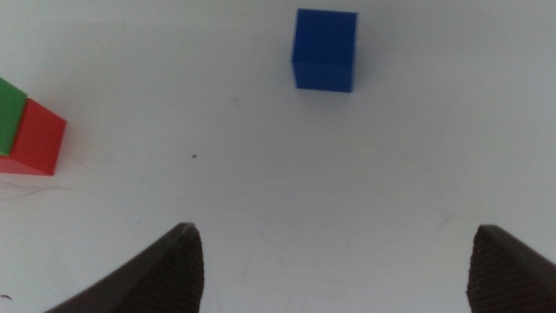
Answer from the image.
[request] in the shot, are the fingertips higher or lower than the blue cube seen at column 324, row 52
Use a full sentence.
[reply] In the shot, the fingertips appear lower than the blue cube seen at column 324, row 52.
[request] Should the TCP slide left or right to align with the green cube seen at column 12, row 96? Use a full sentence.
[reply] Relative to my fingers, the green cube seen at column 12, row 96 is on my left.
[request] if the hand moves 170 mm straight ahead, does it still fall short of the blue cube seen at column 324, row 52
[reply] yes
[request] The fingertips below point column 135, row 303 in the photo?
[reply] No.
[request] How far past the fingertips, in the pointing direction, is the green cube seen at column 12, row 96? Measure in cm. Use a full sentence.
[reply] For the fingertips to be even with the green cube seen at column 12, row 96, the arm must advance 22.1 cm.
